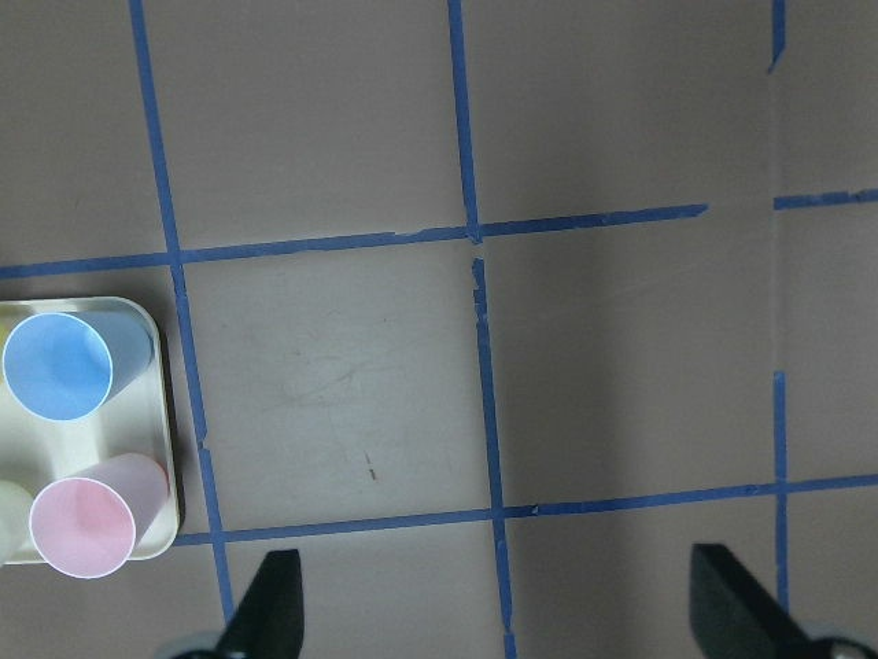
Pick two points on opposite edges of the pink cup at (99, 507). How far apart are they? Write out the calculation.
True span: about 7.3 cm
Opposite edges: (84, 471), (122, 563)
Span in the image = sqrt((122 - 84)^2 + (563 - 471)^2) = 100 px
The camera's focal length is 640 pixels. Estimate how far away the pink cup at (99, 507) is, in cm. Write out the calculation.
Distance from the camera = focal length * true span / span in the image = 640 * 7.3 / 100 = 46.7 cm
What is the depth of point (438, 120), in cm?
49.2
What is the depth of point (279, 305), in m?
0.515
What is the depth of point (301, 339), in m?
0.519
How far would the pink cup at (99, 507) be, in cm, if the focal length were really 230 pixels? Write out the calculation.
Distance from the camera = focal length * true span / span in the image = 230 * 7.3 / 100 = 16.8 cm
